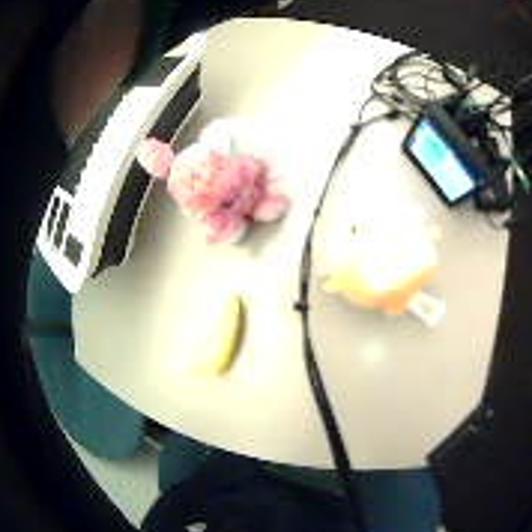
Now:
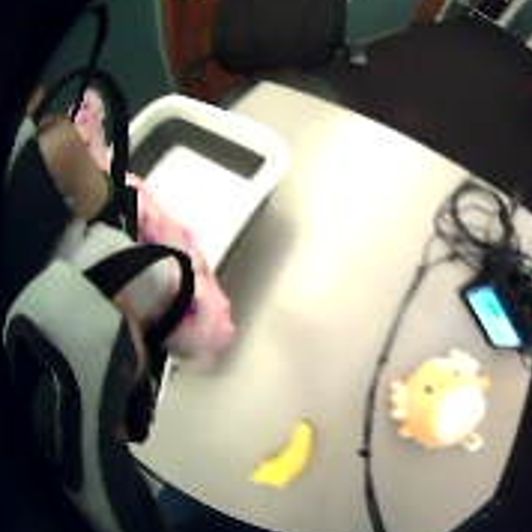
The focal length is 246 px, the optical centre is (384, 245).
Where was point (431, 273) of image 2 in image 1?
[369, 132]
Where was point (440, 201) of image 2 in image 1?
[379, 71]
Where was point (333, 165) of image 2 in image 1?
[269, 59]
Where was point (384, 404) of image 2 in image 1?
[322, 262]
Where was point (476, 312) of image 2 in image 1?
[422, 163]
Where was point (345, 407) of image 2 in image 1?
[278, 272]
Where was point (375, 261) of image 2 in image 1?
[306, 123]
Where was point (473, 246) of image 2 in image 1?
[415, 104]
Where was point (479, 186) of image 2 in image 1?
[423, 57]
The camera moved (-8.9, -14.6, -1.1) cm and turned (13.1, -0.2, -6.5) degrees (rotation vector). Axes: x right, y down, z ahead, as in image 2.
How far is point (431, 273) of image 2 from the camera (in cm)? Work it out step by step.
In image 1: (369, 132)
Lens distortion: too large to triangulate
Depth ≈ 41.5 cm
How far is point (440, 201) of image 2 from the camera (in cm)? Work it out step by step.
In image 1: (379, 71)
Lens distortion: too large to triangulate
Depth ≈ 46.3 cm
